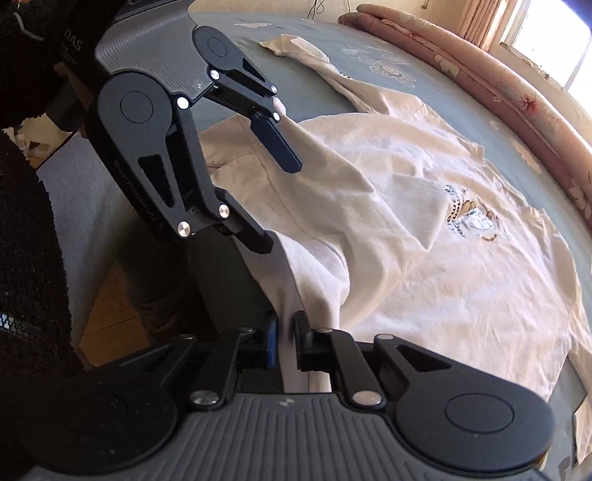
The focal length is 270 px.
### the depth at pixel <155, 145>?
Around 4.2 inches.

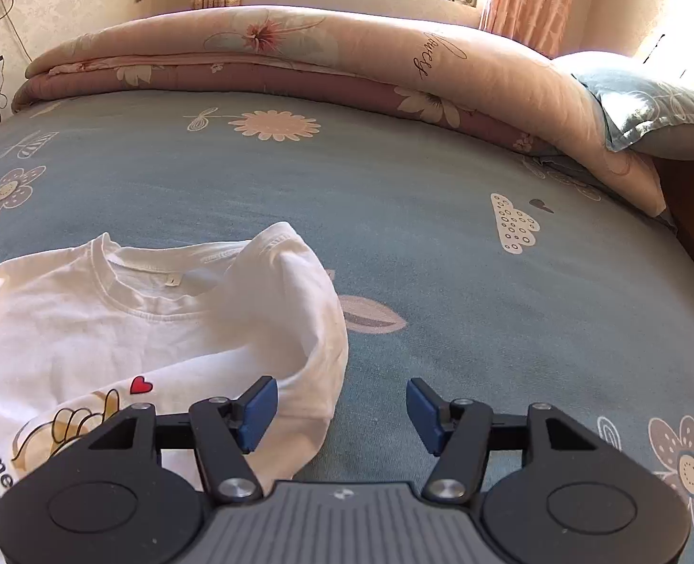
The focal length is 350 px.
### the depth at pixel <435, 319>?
Around 10.9 inches.

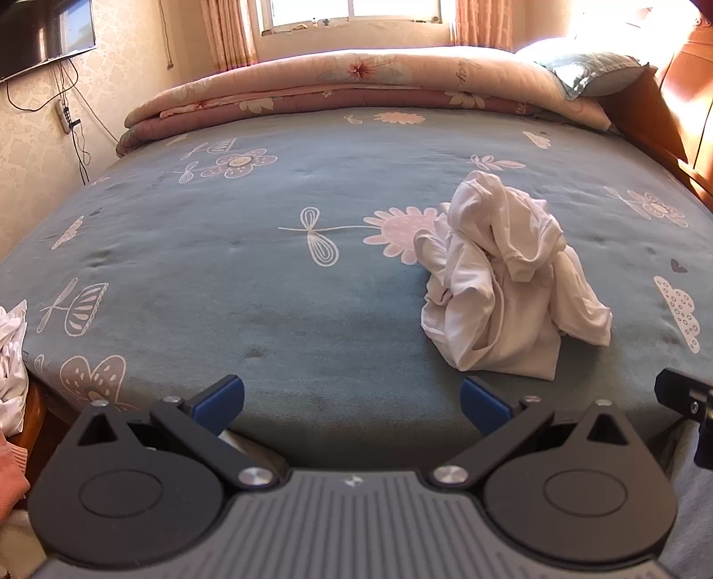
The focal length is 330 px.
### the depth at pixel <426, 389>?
Around 10.4 inches.

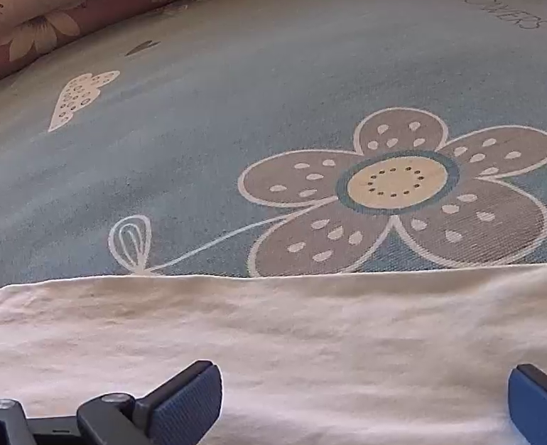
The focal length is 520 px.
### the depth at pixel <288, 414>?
Around 6.3 inches.

